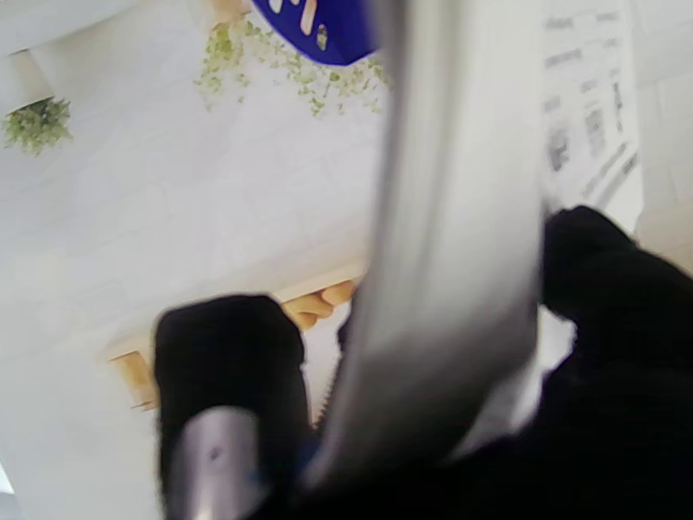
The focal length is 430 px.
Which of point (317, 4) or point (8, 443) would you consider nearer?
point (317, 4)

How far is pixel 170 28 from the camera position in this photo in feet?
1.681

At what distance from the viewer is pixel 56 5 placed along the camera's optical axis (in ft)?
1.671

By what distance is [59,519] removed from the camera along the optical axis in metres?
0.694

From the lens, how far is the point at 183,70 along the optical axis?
0.523 metres

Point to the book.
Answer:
(457, 237)

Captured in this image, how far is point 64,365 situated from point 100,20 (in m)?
0.455

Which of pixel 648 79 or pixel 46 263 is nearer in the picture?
pixel 648 79

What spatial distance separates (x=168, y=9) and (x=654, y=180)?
1.940 ft

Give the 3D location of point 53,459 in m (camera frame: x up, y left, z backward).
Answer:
(-0.296, 0.431, -0.674)

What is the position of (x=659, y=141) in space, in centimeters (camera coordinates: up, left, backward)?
(13.6, -35.8, -45.8)

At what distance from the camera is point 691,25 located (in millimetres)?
429

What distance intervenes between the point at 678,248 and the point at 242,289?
1.805ft

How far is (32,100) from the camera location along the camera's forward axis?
0.541m

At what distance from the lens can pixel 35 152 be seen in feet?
1.833

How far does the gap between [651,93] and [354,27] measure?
1.166 ft

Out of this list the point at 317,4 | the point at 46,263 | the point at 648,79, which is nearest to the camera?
the point at 317,4

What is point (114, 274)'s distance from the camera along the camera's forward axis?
0.607 meters
